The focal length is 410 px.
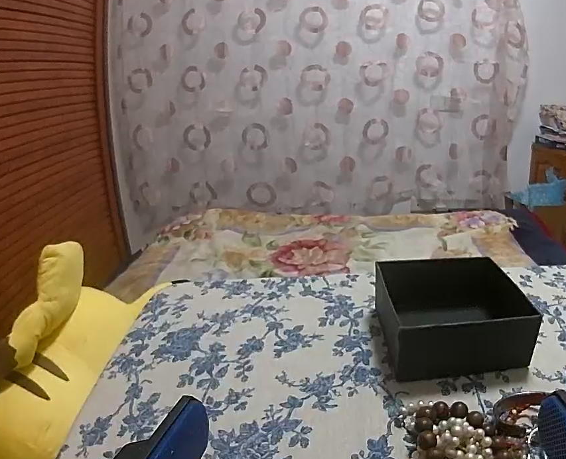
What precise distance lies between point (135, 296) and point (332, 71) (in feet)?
5.225

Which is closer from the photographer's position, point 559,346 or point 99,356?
point 559,346

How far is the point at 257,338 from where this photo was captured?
0.402 m

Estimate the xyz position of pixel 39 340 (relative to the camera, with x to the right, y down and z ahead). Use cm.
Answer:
(-39.6, 15.5, 54.8)

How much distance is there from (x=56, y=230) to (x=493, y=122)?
84.99 inches

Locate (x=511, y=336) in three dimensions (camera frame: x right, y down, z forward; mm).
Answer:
(188, 87, 292)

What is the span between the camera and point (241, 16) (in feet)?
6.533

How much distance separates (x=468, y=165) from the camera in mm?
2148

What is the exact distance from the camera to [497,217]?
1463mm

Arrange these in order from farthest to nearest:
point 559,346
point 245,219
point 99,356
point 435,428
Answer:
point 245,219 > point 99,356 > point 559,346 > point 435,428

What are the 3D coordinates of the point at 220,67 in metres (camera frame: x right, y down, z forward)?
(-0.368, -0.877, 2.084)

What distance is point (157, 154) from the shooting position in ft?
7.377

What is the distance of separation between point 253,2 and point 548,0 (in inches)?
67.25

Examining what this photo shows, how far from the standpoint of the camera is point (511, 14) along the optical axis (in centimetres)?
183.9

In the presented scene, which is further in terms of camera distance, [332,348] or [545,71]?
[545,71]

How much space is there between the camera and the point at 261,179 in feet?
7.450

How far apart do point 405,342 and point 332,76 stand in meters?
2.007

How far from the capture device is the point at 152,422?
0.298 metres

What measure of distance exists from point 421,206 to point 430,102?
610mm

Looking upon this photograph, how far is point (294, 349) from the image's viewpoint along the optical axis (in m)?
0.378

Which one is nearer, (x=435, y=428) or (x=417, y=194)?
(x=435, y=428)

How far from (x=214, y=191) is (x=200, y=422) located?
2.244 metres

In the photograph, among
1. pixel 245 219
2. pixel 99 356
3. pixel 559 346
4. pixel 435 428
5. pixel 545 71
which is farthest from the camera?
pixel 545 71
